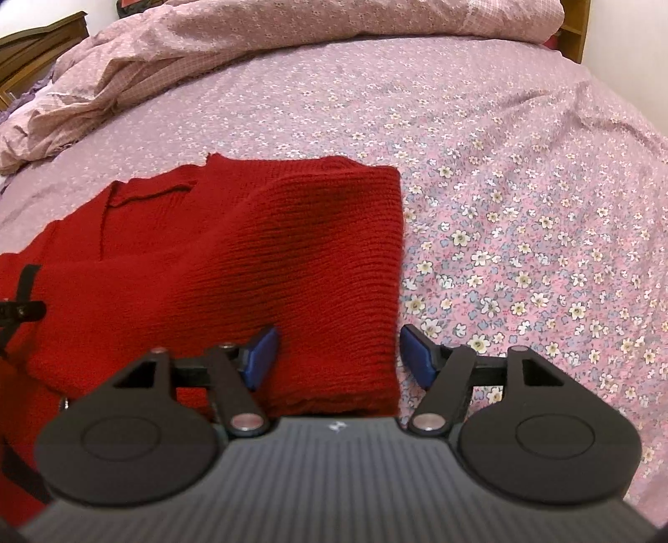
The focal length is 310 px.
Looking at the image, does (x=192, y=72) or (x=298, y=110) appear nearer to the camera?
(x=298, y=110)

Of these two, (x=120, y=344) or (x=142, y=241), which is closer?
(x=120, y=344)

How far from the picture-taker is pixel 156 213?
0.791 feet

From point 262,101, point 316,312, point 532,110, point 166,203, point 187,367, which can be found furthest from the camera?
point 262,101

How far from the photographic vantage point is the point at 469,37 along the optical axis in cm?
47.6

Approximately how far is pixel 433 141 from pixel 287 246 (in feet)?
0.581

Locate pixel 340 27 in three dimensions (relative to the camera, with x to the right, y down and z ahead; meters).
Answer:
(0.004, -0.429, 0.468)

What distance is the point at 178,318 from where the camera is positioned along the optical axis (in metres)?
0.140

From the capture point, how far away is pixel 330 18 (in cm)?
44.8

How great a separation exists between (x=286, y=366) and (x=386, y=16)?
0.603 metres

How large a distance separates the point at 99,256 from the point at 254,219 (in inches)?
7.38

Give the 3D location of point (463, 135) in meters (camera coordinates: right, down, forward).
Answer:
(0.114, -0.109, 0.251)

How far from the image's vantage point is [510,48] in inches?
17.35

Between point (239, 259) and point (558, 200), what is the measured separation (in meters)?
0.227

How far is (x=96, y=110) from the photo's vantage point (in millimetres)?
480

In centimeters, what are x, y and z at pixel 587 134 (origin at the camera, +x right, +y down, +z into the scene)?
(28.1, -13.8, 24.5)

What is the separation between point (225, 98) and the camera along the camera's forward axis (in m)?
0.398

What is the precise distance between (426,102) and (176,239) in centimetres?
28.5

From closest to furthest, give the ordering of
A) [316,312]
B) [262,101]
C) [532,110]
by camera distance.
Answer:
[316,312]
[532,110]
[262,101]

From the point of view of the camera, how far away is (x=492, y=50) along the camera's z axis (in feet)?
1.390

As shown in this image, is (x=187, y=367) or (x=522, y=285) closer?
(x=187, y=367)

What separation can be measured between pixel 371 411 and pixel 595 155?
0.319 metres

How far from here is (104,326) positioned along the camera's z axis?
0.162 m
